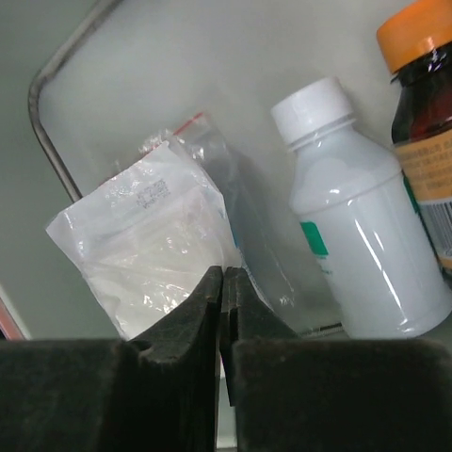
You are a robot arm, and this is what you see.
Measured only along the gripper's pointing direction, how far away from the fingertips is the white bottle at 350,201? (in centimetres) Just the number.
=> 0.8
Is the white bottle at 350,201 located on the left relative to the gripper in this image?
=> Nope
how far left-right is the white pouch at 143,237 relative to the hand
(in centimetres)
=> left by 3.7
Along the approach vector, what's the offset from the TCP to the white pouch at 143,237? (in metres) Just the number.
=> 0.020
